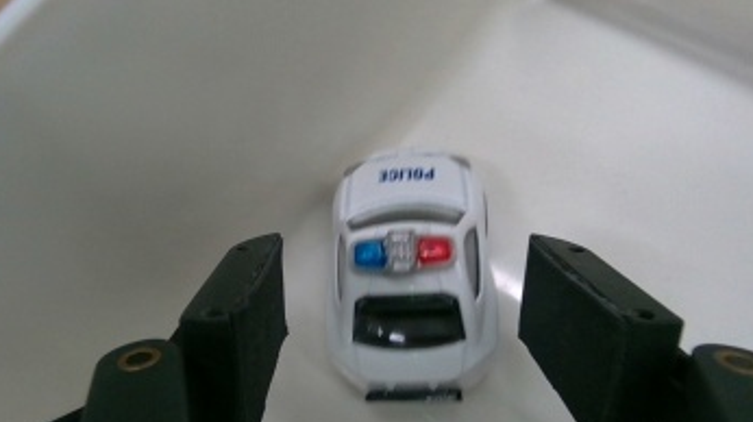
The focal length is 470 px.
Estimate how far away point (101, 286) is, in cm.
9.5
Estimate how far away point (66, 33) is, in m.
0.064
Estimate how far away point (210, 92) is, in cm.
8.8
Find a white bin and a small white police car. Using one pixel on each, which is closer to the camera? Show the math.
White bin: at (140, 129), depth ≈ 8.2 cm
Small white police car: at (412, 305), depth ≈ 11.6 cm
Depths: 8.2 < 11.6
Closer to the camera: white bin
